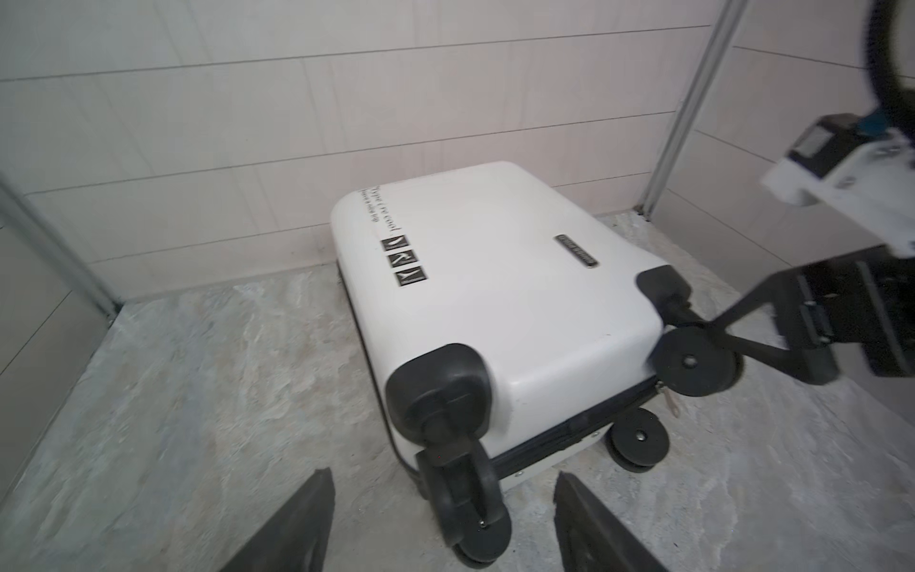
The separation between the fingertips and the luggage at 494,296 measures 193 millimeters.
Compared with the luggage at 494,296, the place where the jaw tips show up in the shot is lower.
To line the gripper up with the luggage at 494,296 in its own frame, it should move 47 millimeters right and 31 millimeters down.
